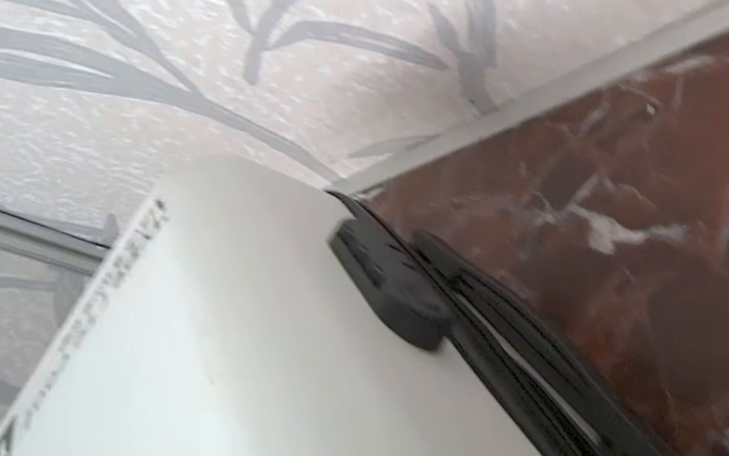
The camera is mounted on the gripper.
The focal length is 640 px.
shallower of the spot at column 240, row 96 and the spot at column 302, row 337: The spot at column 302, row 337
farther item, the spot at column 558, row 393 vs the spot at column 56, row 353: The spot at column 56, row 353
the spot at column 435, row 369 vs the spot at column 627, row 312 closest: The spot at column 435, row 369
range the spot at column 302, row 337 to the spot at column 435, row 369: 4.8 cm
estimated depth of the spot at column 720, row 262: 31.2 cm
